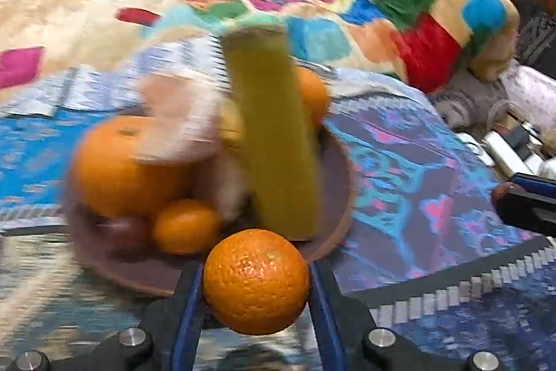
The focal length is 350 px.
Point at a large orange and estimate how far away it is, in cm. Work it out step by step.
Pixel: (255, 276)
Edge pixels: (255, 229), (255, 335)
Span in the image = 335 − 229 = 106 px
True span ≈ 3.5 cm
Distance from the camera = focal length × true span / span in the image = 350 × 3.5 / 106 = 11.6 cm
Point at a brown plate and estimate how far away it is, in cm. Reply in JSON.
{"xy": [153, 273], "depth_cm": 17.4}
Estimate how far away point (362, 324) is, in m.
0.084
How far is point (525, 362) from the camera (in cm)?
14.2
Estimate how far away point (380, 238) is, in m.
0.214
